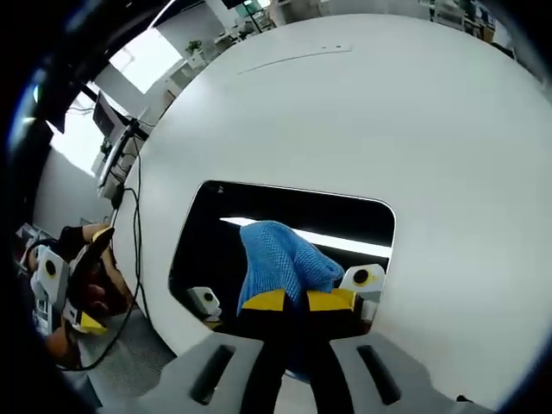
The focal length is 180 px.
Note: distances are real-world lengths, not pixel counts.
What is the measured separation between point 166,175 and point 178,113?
1.001 feet

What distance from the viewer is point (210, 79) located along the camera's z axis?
0.475m

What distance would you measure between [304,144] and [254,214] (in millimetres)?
91

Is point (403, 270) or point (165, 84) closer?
point (403, 270)

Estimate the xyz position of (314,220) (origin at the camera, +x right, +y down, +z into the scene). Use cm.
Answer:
(2.3, 0.8, 14.6)

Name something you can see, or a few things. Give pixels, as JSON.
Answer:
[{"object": "blue mesh cleaning cloth", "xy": [280, 263]}, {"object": "flat dark mirror", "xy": [211, 254]}]

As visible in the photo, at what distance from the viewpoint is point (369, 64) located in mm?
208

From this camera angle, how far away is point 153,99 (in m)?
2.773

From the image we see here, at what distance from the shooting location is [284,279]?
4.15 inches

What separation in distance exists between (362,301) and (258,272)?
7.7 cm

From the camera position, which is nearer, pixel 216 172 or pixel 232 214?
pixel 232 214

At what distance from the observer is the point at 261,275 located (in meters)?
0.117

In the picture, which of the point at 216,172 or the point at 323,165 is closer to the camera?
the point at 323,165

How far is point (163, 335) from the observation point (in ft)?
0.570

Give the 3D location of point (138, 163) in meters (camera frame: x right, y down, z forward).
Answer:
(-0.507, -0.161, 0.457)

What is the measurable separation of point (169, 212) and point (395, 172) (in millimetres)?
305

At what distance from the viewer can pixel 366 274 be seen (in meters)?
0.114

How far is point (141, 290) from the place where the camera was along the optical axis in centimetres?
22.4
